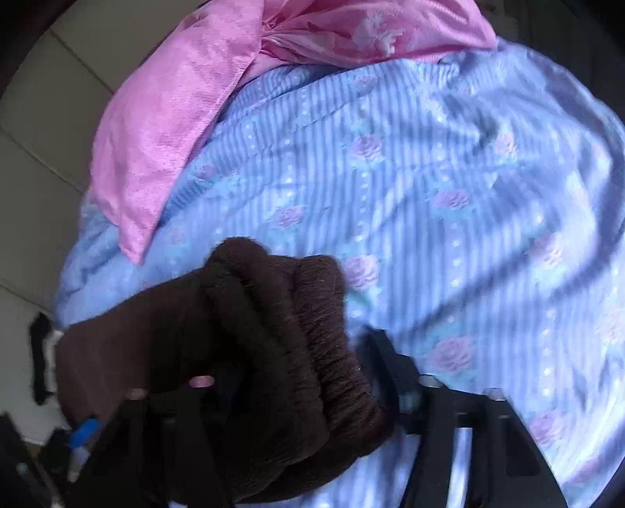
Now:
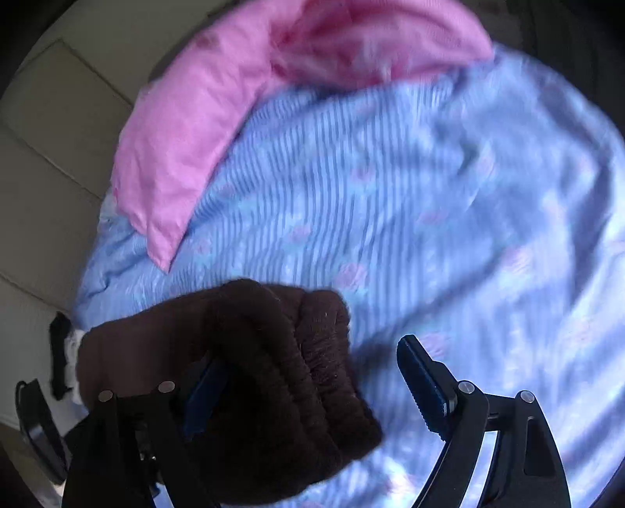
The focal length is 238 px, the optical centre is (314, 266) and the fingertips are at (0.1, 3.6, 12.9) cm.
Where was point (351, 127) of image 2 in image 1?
[352, 97]
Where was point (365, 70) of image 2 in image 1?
[367, 45]
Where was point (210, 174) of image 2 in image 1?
[189, 155]
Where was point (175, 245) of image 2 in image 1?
[147, 236]
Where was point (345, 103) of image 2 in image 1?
[344, 75]
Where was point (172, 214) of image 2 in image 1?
[144, 199]
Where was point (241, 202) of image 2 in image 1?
[221, 181]
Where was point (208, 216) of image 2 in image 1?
[184, 202]
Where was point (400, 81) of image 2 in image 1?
[404, 60]
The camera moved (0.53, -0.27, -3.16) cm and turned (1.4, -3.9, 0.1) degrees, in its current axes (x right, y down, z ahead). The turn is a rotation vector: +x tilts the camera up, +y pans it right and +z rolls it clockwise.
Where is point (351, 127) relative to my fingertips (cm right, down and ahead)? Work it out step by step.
In image 1: (352, 97)
Lens distortion: too large to triangulate
Depth by eye: about 17.8 cm
Right of the camera: about 3.1 cm
Down from the camera: about -11.9 cm
Offset = (right, down, depth) - fingertips = (3.1, -11.9, 17.8) - (0.1, 3.6, 12.9) = (3.0, -15.5, 4.9) cm
If I closed now, would that point be between the fingertips? no
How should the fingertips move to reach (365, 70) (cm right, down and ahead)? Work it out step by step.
In image 1: (367, 45)
Lens distortion: too large to triangulate
Depth by eye: about 17.5 cm
Right of the camera: about 5.1 cm
Down from the camera: about -19.6 cm
Offset = (right, down, depth) - fingertips = (5.1, -19.6, 17.5) - (0.1, 3.6, 12.9) = (5.0, -23.2, 4.6) cm
If I closed now, would that point be between the fingertips? no
